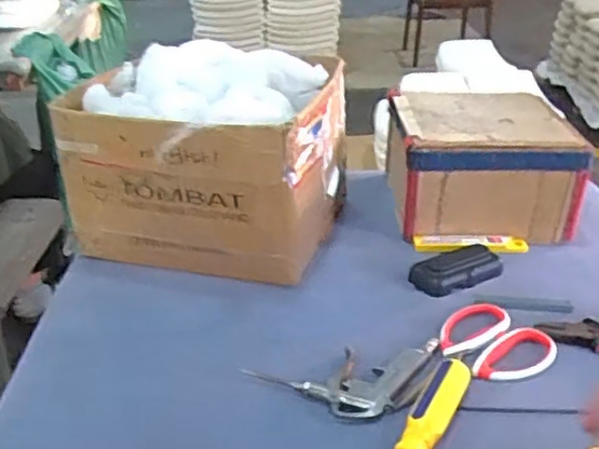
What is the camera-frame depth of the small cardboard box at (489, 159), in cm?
86.2
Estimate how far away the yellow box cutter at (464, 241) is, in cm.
80.5
